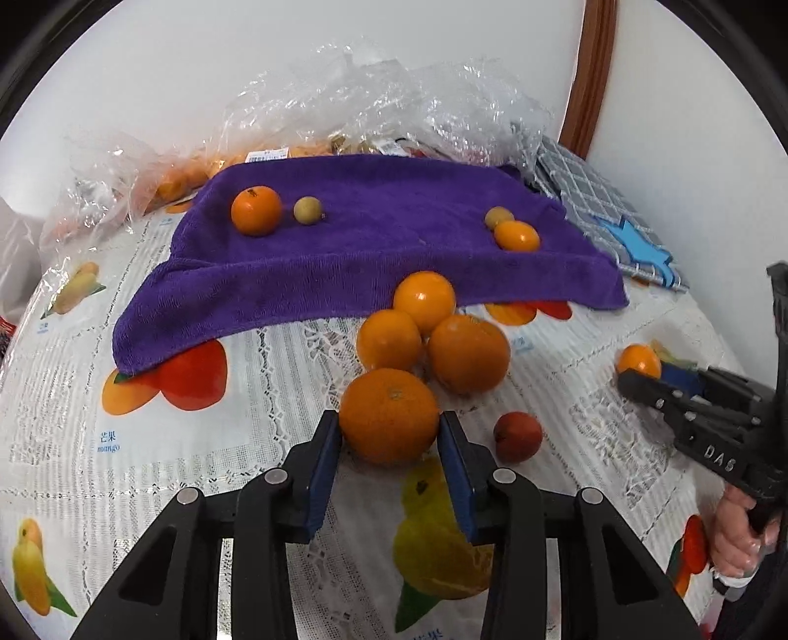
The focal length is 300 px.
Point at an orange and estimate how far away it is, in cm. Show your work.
Position in the image: (389, 412)
Edges: (339, 416), (438, 416)
Size in the image = 438 - 339 = 99 px
Physical size ≈ 3.7 cm
Distance = focal length × physical size / size in the image = 300 × 3.7 / 99 = 11.2 cm
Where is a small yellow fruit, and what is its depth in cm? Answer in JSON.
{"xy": [308, 209], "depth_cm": 21.8}
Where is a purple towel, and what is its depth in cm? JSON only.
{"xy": [398, 216], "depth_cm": 25.2}
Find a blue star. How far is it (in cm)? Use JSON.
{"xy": [639, 247], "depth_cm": 29.1}
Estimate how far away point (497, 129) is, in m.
0.321
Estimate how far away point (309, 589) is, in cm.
8.0
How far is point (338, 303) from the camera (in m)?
0.163
